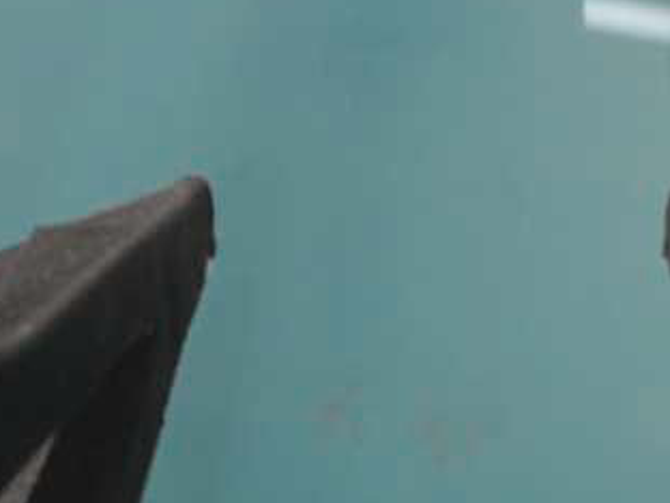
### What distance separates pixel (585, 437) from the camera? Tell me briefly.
The estimated depth of pixel (585, 437) from the camera is 16.6 inches.

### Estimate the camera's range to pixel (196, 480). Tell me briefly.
The range from the camera to pixel (196, 480) is 15.7 inches.

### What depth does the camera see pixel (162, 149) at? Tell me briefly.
The depth of pixel (162, 149) is 19.1 inches.

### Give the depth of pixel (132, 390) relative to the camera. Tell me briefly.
Pixel (132, 390) sits 5.2 inches from the camera.

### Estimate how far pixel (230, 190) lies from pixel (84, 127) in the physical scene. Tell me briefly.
The direct distance between pixel (84, 127) and pixel (230, 190) works out to 2.3 inches.

